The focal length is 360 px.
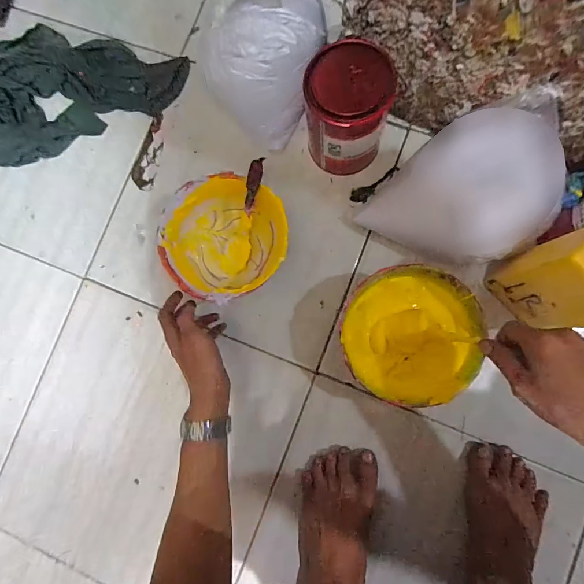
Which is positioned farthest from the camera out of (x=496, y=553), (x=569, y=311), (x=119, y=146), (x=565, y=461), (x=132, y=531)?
(x=119, y=146)

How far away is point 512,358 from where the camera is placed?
1.125 feet

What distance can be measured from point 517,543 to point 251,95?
0.681 meters

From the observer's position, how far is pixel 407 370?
0.456 m

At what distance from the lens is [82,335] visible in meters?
0.565

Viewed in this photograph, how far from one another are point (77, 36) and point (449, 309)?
779mm

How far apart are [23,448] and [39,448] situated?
0.087 ft

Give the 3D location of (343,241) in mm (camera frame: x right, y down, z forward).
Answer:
(78, -76, 540)

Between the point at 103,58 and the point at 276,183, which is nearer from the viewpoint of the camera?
the point at 276,183

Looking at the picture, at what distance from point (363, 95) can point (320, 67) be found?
6.1cm

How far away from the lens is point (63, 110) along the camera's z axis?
0.612 metres

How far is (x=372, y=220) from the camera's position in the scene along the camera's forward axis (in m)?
0.534

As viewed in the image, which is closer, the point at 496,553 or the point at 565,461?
the point at 496,553

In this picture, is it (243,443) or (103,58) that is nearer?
(243,443)

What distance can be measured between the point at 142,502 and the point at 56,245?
429 mm

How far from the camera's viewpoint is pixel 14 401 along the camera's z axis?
0.572 metres

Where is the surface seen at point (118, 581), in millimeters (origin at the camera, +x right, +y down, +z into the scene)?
(-257, 430, 530)

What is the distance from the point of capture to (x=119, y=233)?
0.576 m

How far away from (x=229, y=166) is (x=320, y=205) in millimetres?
157

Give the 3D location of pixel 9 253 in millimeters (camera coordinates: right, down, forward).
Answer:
(-468, -64, 593)

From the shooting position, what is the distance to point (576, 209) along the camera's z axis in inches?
16.85

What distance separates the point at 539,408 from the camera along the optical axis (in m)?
0.312

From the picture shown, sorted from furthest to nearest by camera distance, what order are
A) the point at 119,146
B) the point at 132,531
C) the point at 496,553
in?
the point at 119,146
the point at 132,531
the point at 496,553
